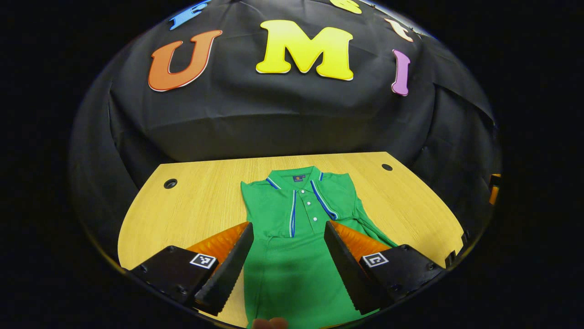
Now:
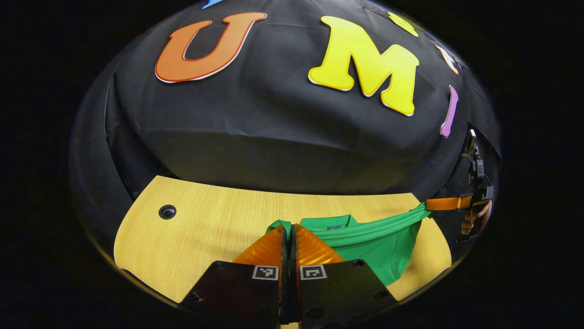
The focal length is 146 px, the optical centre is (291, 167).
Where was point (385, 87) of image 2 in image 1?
[319, 63]
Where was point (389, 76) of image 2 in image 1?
[321, 53]
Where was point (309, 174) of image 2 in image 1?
[274, 139]
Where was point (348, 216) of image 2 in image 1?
[312, 167]
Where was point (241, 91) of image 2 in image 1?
[213, 88]
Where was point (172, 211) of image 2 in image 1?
[173, 183]
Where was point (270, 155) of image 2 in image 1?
[241, 128]
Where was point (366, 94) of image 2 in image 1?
[302, 71]
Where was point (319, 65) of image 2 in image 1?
[262, 60]
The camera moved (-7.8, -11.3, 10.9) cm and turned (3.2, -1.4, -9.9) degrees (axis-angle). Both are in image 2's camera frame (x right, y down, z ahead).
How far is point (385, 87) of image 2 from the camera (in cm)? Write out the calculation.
Match in image 1: (319, 63)
Lens distortion: too large to triangulate
Depth by eye ≈ 26.8 cm
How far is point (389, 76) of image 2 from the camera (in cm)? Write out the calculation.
Match in image 1: (321, 53)
Lens distortion: too large to triangulate
Depth by eye ≈ 24.8 cm
